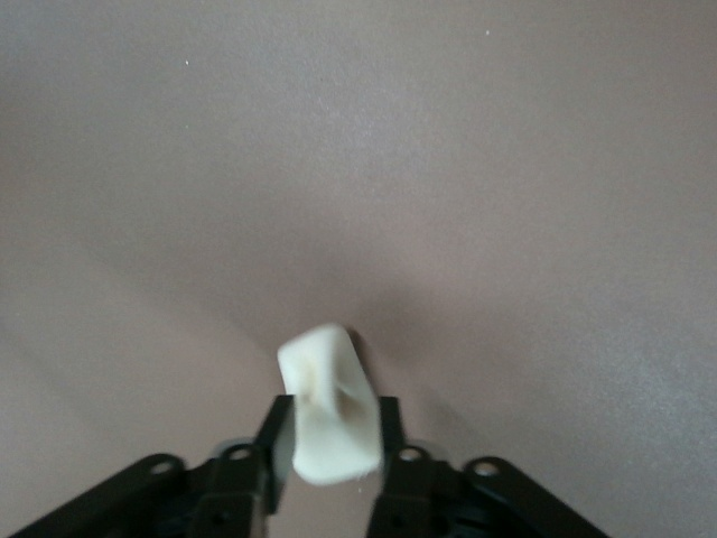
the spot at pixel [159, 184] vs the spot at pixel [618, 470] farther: The spot at pixel [159, 184]
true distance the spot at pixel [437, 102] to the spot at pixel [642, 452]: 6.6 in
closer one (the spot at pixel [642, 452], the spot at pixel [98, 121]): The spot at pixel [642, 452]
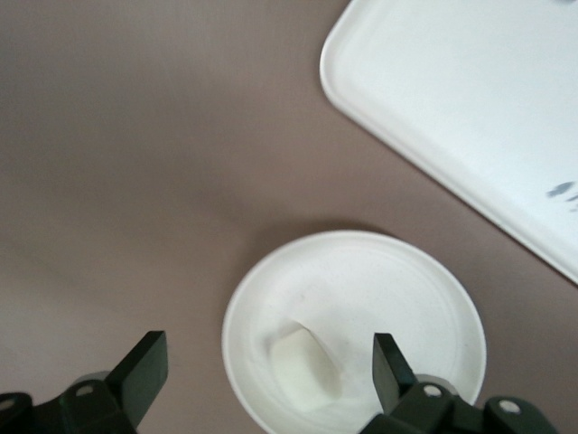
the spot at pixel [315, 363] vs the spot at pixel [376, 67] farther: The spot at pixel [315, 363]
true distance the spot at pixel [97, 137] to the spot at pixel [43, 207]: 3.3 in
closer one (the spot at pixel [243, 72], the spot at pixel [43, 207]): The spot at pixel [243, 72]
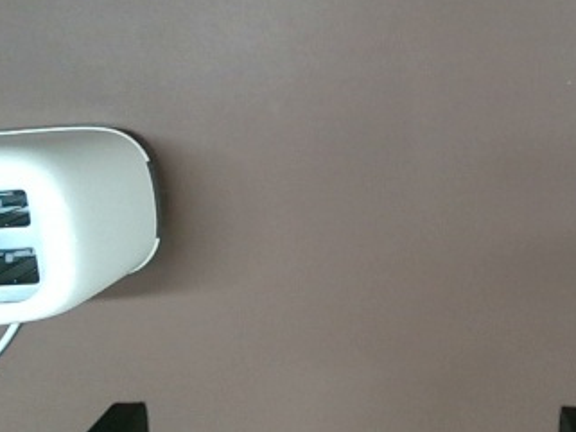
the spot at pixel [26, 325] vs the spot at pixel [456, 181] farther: The spot at pixel [26, 325]
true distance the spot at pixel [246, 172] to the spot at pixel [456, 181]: 7.4 in
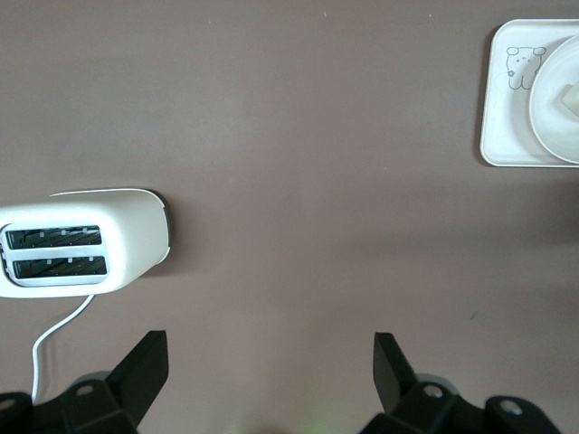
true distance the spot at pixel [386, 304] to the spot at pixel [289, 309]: 6.9 in
